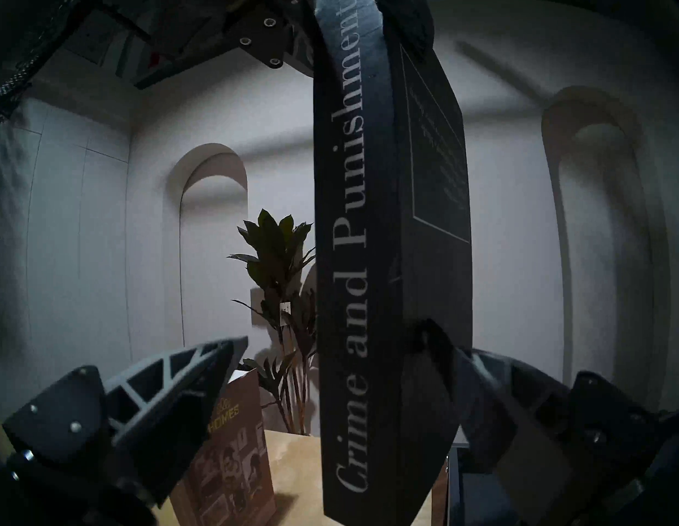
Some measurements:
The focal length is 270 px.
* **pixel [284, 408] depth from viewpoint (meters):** 1.51
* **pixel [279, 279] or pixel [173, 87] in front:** pixel [279, 279]
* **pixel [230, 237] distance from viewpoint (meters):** 1.96
